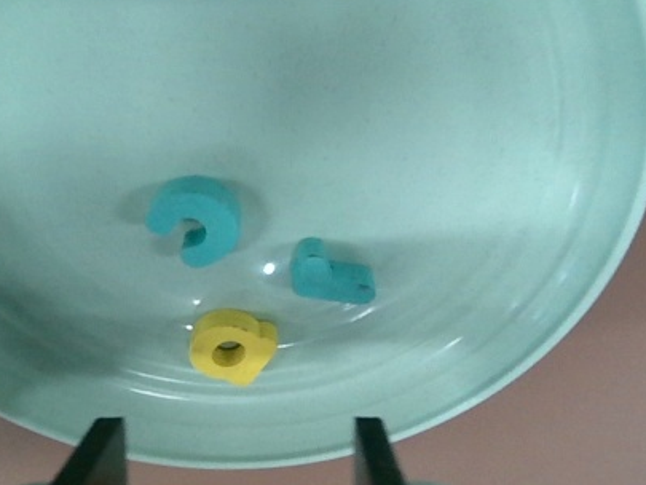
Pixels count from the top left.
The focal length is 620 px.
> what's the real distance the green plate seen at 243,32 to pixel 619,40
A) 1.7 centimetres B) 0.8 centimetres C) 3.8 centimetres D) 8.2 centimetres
D) 8.2 centimetres
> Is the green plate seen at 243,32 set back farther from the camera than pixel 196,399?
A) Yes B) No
B) No
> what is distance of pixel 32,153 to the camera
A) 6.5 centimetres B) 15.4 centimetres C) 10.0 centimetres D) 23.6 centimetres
B) 15.4 centimetres
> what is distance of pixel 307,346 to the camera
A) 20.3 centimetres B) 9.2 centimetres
A) 20.3 centimetres
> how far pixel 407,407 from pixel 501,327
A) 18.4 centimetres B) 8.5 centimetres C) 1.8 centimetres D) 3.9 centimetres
D) 3.9 centimetres
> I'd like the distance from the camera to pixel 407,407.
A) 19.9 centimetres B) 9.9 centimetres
A) 19.9 centimetres
